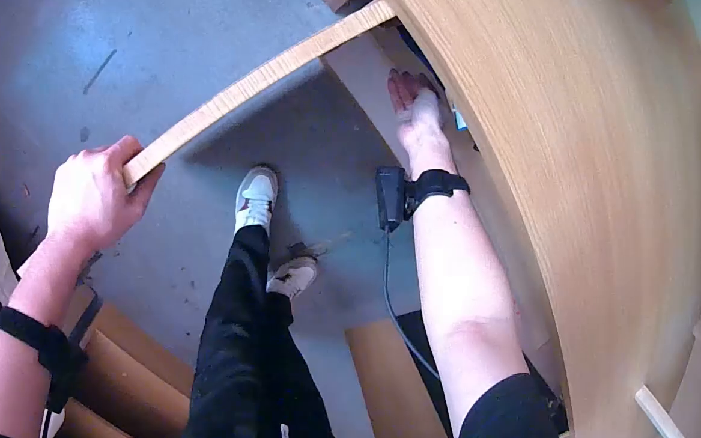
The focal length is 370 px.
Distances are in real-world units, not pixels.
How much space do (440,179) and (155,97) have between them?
0.926 m

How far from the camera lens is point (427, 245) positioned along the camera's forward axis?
372mm

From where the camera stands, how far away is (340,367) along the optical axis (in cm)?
127.4

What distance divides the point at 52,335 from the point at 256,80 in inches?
10.56

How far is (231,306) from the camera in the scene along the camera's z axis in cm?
76.9

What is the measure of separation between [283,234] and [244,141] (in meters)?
0.298

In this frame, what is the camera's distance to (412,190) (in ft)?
1.357

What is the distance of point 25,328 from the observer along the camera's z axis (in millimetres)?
191

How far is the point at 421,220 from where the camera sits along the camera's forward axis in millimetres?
392

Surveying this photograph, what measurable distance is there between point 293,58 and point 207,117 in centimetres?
8.6

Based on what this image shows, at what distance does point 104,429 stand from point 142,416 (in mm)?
129

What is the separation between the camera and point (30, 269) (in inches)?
8.50

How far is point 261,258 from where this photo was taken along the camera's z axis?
905 millimetres

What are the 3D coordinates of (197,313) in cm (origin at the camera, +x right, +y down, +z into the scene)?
(-51.7, 31.9, 114.7)

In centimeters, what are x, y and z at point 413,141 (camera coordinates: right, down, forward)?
(8.0, -9.7, 45.4)

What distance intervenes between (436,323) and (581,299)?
258 millimetres

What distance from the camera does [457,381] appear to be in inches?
10.77

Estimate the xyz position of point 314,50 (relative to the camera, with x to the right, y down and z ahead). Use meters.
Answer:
(-0.025, -0.141, 0.285)
